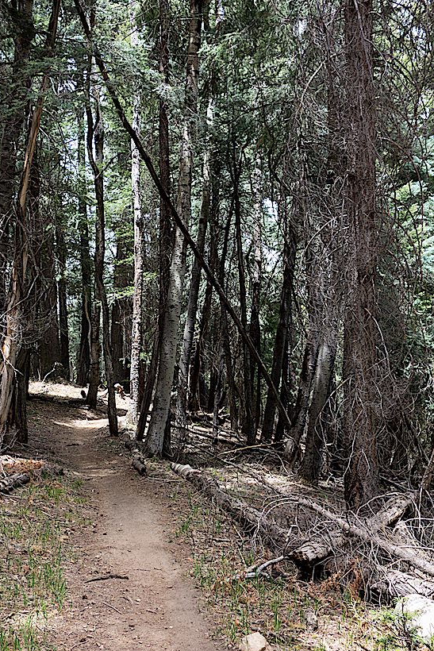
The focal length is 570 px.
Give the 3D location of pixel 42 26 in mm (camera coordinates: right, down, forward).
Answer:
(-4083, -6963, 13553)

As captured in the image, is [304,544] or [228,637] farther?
[304,544]

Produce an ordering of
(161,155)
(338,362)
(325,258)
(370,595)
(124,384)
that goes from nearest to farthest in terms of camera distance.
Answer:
(370,595)
(325,258)
(161,155)
(338,362)
(124,384)

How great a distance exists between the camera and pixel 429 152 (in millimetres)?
11568

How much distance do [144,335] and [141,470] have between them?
9.89 meters

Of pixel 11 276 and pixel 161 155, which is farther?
pixel 161 155

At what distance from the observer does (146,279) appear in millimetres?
17176

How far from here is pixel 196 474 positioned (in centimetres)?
1062

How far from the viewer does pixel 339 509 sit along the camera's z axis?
7.85 m

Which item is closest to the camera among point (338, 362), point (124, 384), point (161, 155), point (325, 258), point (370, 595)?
point (370, 595)

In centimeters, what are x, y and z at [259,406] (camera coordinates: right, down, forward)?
(130, 253, 1769)

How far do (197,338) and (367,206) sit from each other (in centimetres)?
1532

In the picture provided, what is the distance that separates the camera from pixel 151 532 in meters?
7.62

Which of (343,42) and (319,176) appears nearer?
(343,42)

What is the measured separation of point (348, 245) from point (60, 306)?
1982 centimetres

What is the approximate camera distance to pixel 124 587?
587cm

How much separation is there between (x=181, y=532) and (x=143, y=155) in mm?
6911

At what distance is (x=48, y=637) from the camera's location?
15.0ft

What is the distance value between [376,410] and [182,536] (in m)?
3.04

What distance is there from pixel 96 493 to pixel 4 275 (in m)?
4.12

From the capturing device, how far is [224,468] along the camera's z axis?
41.0 feet

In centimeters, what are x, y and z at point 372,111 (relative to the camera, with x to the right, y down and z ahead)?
(181, -248, 683)

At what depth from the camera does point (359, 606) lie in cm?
561
